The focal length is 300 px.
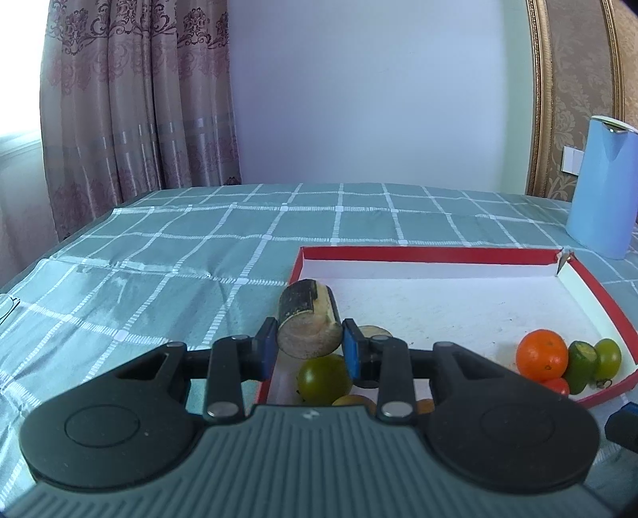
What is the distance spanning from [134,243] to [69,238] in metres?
0.21

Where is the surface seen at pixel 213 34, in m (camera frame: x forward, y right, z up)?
(1.001, -0.433, 0.968)

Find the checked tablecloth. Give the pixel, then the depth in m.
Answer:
[199, 247], 0.374 m

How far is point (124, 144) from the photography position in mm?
727

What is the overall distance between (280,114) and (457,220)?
37.20 inches

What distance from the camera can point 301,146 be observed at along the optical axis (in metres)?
1.17

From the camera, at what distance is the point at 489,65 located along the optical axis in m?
0.75

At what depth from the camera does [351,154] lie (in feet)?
3.63

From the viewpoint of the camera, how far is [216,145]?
4.005ft

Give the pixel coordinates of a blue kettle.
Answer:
[604, 187]

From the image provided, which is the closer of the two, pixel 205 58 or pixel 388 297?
pixel 388 297

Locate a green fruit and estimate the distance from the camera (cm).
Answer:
(324, 379), 15.7 cm

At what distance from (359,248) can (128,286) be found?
26.2 cm

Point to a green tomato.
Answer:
(607, 356)

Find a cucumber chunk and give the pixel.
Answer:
(581, 362)

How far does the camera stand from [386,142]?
1.04 meters

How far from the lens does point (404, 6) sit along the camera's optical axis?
0.76 m

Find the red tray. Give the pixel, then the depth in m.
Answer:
[423,252], 0.285 m

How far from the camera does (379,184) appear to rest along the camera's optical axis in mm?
608

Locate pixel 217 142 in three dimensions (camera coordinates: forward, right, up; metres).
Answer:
(1.218, -0.421, 0.496)

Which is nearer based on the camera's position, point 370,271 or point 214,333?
point 214,333

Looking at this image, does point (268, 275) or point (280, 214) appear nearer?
point (268, 275)

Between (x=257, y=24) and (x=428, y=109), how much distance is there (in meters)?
0.79
